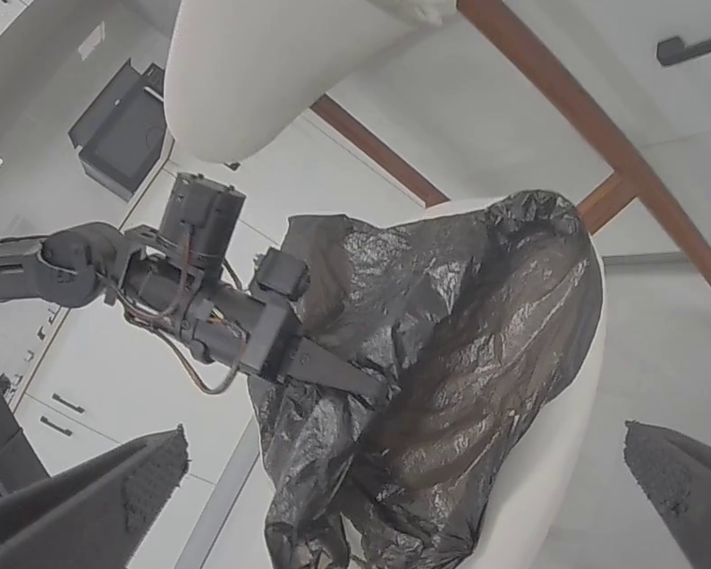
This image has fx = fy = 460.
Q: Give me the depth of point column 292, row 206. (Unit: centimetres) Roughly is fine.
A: It's about 119 centimetres away.
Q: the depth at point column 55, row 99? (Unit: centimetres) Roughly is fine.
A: Approximately 167 centimetres.
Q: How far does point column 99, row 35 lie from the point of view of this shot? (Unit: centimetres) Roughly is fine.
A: Its depth is about 171 centimetres.
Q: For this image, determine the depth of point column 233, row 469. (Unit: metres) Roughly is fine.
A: Depth: 1.51 metres.
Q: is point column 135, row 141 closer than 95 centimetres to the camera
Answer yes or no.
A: no
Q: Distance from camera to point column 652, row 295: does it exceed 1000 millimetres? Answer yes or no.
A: no
